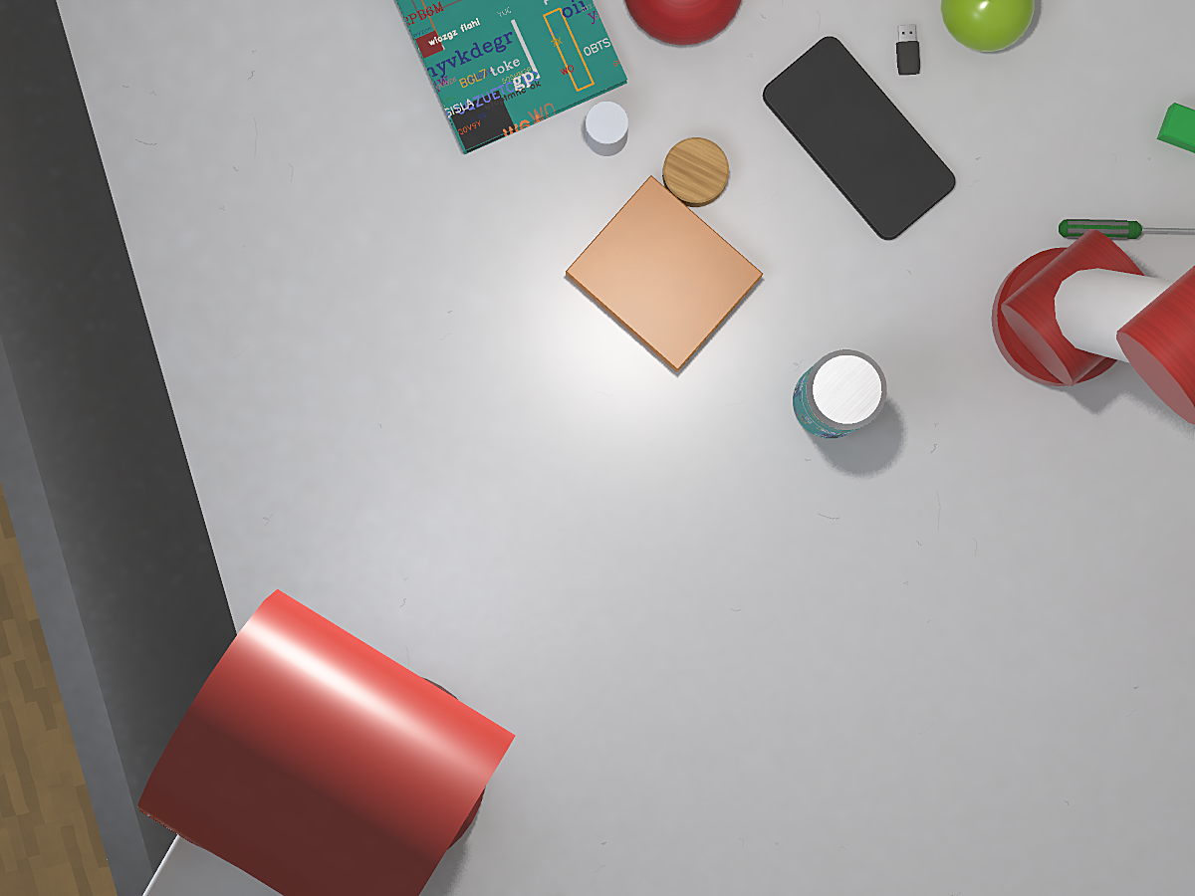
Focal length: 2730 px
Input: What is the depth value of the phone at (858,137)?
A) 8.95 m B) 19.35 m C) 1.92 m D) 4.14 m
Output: C
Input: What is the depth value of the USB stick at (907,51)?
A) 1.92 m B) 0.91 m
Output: A
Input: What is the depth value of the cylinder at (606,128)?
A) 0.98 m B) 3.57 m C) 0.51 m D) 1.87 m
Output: D
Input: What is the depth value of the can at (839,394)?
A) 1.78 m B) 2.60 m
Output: A
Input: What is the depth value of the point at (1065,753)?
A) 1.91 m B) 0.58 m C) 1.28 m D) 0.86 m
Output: A
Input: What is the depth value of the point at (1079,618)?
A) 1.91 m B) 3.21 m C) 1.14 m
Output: A
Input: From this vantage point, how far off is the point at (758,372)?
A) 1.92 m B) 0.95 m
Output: A
